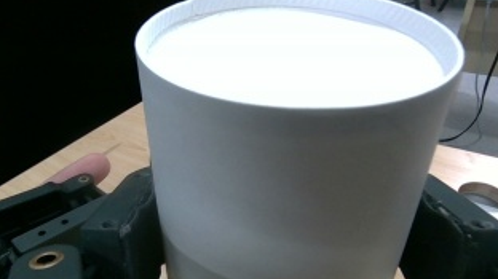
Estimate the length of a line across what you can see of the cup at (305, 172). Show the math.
Physical span ≈ 5.0 cm
Edges: (154, 172), (426, 172)
Span in the image = 426 − 154 = 272 px
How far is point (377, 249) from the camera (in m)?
0.07
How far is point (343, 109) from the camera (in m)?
0.05
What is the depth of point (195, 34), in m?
0.07
